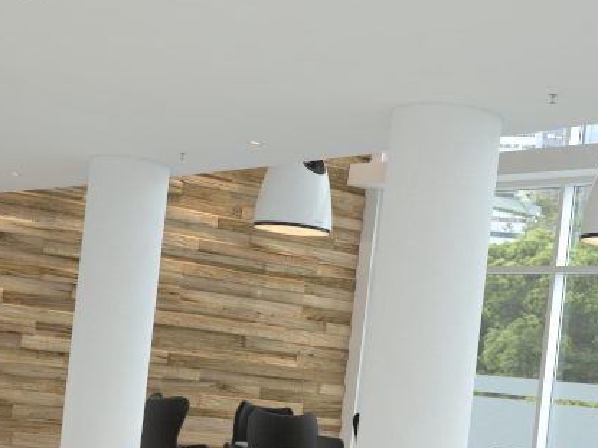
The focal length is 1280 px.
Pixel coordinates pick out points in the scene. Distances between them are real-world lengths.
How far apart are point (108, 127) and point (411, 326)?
3.14 meters

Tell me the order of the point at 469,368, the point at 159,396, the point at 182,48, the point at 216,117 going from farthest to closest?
the point at 159,396 → the point at 216,117 → the point at 469,368 → the point at 182,48

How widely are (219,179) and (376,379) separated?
9.87 m

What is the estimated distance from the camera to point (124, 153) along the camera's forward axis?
10.4 metres

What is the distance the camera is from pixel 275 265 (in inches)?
687

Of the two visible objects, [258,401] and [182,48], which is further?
[258,401]

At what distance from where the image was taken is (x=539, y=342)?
1592cm

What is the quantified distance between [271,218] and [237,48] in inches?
278

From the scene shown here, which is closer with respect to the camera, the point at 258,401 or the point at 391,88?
the point at 391,88

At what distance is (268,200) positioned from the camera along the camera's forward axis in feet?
45.6

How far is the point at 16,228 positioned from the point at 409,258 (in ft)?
29.2

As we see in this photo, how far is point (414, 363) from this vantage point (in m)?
7.28

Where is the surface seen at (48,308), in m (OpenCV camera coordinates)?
(-3.05, 1.04, 15.56)

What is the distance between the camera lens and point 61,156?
1091 cm

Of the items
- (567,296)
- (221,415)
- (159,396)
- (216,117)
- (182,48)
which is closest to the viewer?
(182,48)

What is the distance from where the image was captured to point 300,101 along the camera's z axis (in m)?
7.86

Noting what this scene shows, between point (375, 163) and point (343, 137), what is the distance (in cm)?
914

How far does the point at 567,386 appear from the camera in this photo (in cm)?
1546

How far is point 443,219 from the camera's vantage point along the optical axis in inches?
291

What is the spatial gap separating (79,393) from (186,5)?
4.98 m

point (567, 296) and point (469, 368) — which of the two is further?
point (567, 296)

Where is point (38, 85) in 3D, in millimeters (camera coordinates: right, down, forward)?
(-1643, -859, 8239)

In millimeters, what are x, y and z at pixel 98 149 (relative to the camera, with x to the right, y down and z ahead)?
(-1595, -585, 10345)
